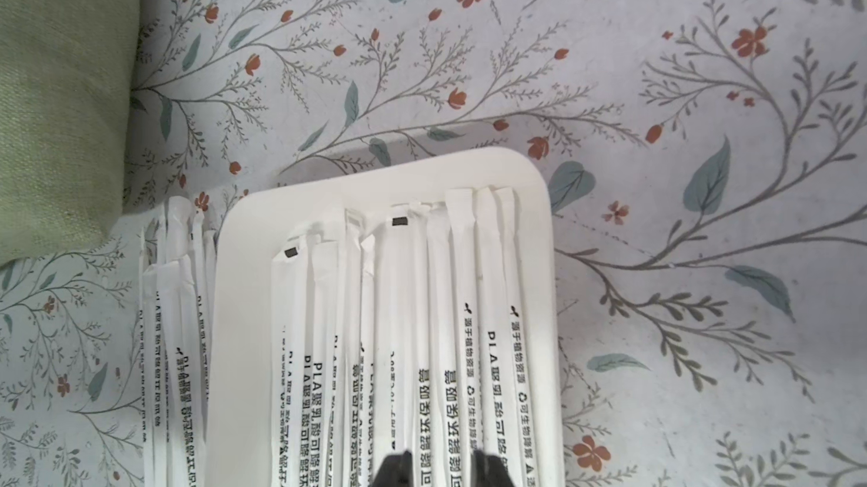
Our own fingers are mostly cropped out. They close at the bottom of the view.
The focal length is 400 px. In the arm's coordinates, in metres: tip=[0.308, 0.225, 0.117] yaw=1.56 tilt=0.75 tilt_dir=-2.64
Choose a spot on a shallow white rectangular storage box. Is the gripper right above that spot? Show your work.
Shallow white rectangular storage box: at (266, 214)
Spot straight below the gripper: (530, 409)
Offset right in the image ≈ -0.144 m
Offset up in the image ≈ 0.095 m
Image right, in the arm's axes = (cos(yaw), sin(yaw)) = (cos(1.56), sin(1.56)) = (0.011, 1.000)
Image up, in the arm's axes = (-sin(yaw), cos(yaw)) = (-1.000, 0.011)
Move = offset right × image right + offset up × image up = -0.144 × (0.011, 1.000) + 0.095 × (-1.000, 0.011) = (-0.097, -0.143) m
Goal = tip + move = (0.308, 0.225) + (-0.097, -0.143) = (0.211, 0.082) m
Distance to move = √((-0.097)² + (-0.143)²) = 0.173 m
Lined up (within 0.02 m)? 0.173 ≥ 0.02, so no
